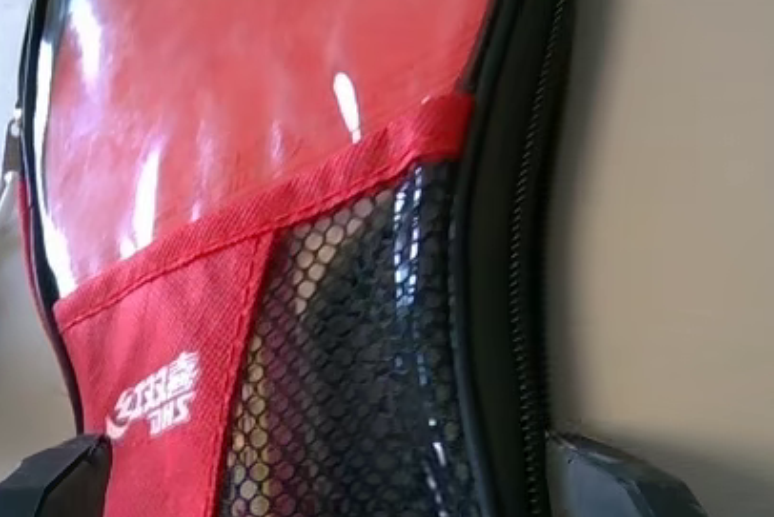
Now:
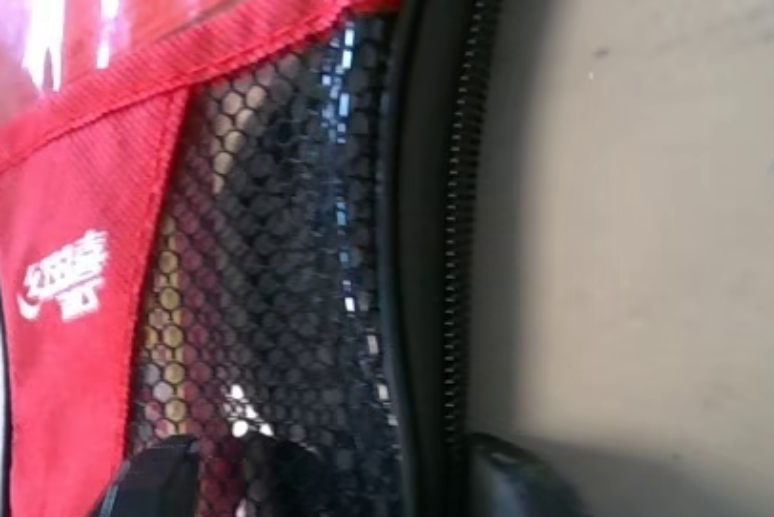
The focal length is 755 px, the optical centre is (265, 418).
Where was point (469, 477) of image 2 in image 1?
on the gripper
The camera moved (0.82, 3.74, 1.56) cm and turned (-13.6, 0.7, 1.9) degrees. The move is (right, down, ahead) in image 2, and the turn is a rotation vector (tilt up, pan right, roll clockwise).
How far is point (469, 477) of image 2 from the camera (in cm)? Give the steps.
In image 1: it moves with the camera, so can't triangulate
Estimated depth ≈ 11.6 cm
